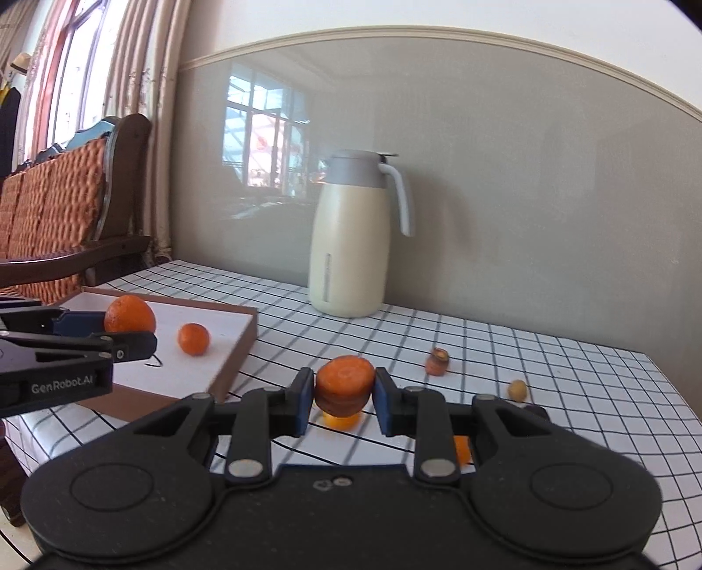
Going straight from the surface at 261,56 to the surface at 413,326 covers 0.680 metres.
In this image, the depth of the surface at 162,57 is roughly 0.614 metres.
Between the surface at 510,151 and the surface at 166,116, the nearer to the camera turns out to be the surface at 510,151.
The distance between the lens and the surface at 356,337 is 0.483 metres.
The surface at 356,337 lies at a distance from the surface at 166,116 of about 0.747 metres.
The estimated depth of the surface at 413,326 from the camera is 0.531 metres.
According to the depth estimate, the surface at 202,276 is 0.672 metres from the camera.
